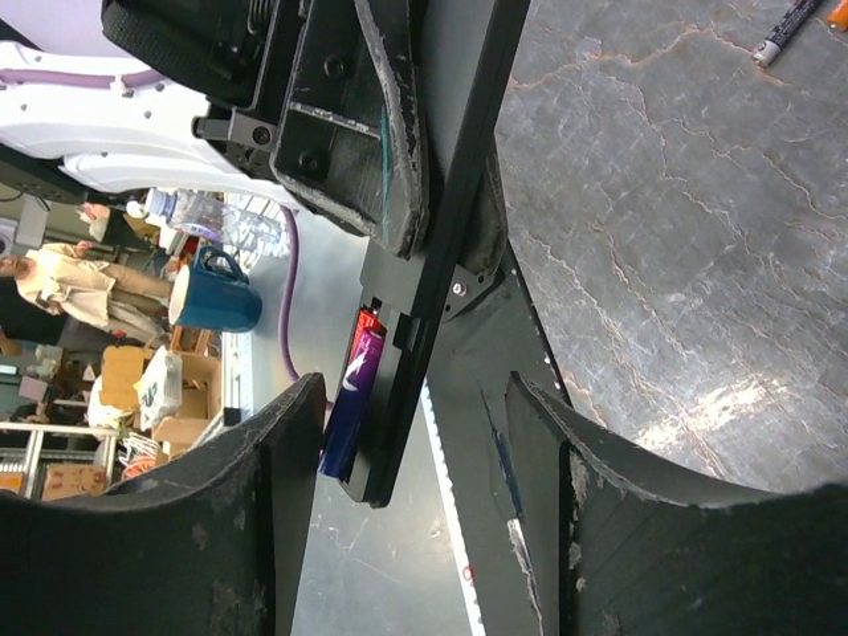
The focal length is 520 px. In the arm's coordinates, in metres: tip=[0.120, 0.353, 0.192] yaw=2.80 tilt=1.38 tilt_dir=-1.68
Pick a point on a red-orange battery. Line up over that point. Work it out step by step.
Red-orange battery: pixel (366, 323)
Where the gripper would land: (413, 382)
Error right in the image ≈ 0.000 m
Error up in the image ≈ 0.014 m
Image right, in the arm's axes = (cos(yaw), sin(yaw)) = (cos(2.80), sin(2.80)) = (-0.942, 0.335)
Image up, in the arm's axes = (-sin(yaw), cos(yaw)) = (-0.335, -0.942)
Move = error right * image right + error up * image up = 0.000 * (-0.942, 0.335) + 0.014 * (-0.335, -0.942) = (-0.005, -0.013) m
Goal = tip + move = (0.120, 0.353) + (-0.005, -0.013) = (0.115, 0.340) m
Length of the move = sqrt((-0.005)^2 + (-0.013)^2) = 0.014 m
Lined up before moving (within 0.02 m)? 0.014 < 0.02, so yes
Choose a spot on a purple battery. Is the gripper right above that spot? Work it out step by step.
Purple battery: pixel (358, 383)
Where the gripper would land: (413, 382)
Error right in the image ≈ -0.001 m
Error up in the image ≈ -0.003 m
Image right, in the arm's axes = (cos(yaw), sin(yaw)) = (cos(2.80), sin(2.80)) = (-0.942, 0.335)
Image up, in the arm's axes = (-sin(yaw), cos(yaw)) = (-0.335, -0.942)
Move = error right * image right + error up * image up = -0.001 * (-0.942, 0.335) + (-0.003) * (-0.335, -0.942) = (0.002, 0.002) m
Goal = tip + move = (0.120, 0.353) + (0.002, 0.002) = (0.122, 0.355) m
Length of the move = sqrt(0.002^2 + 0.002^2) = 0.003 m
Lined up (within 0.02 m)? 0.003 < 0.02, so yes
